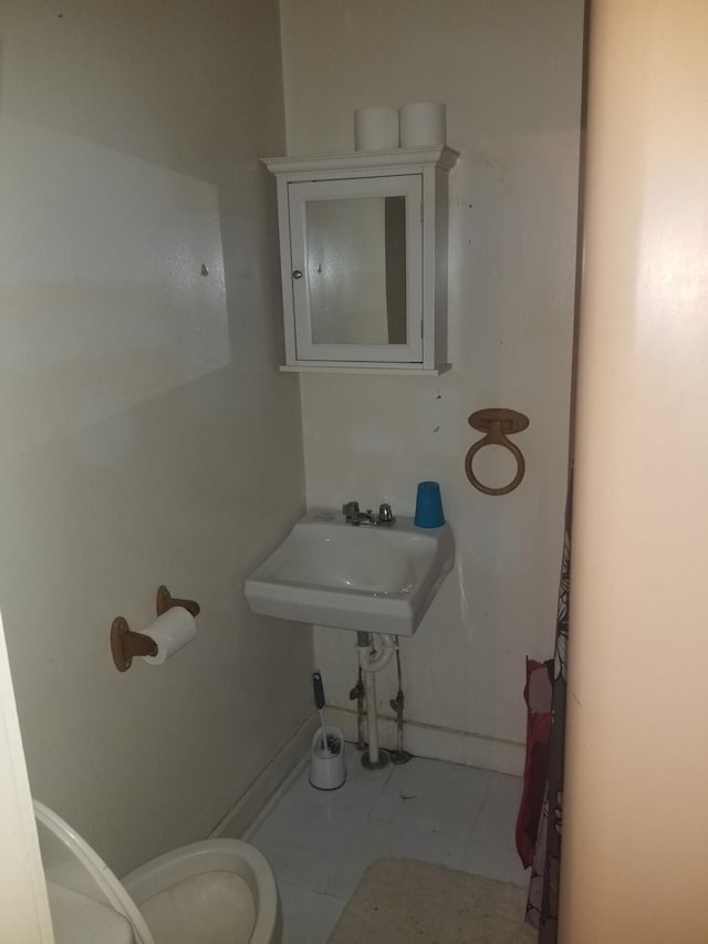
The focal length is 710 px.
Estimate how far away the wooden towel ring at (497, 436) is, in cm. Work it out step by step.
Opposite edges: (496, 407), (496, 496)
Actual size ≈ 24.9 cm
Size in the image = 496 - 407 = 89 px
Distance from the camera = focal length * actual size / size in the image = 710 * 24.9 / 89 = 198.6 cm
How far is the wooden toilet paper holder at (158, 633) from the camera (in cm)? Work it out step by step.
Opposite edges: (113, 662), (198, 603)
Actual size ≈ 21.1 cm
Size in the image = sqrt((198 - 113)^2 + (662 - 603)^2) = 103 px
Distance from the camera = focal length * actual size / size in the image = 710 * 21.1 / 103 = 145.4 cm
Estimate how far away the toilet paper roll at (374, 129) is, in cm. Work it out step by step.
Opposite edges: (354, 129), (399, 129)
Actual size ≈ 11.8 cm
Size in the image = 399 - 354 = 45 px
Distance from the camera = focal length * actual size / size in the image = 710 * 11.8 / 45 = 186.2 cm
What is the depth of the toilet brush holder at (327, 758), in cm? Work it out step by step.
Opposite edges: (330, 727), (326, 791)
Actual size ≈ 20.3 cm
Size in the image = sqrt((330 - 326)^2 + (791 - 727)^2) = 64 px
Distance from the camera = focal length * actual size / size in the image = 710 * 20.3 / 64 = 225.2 cm
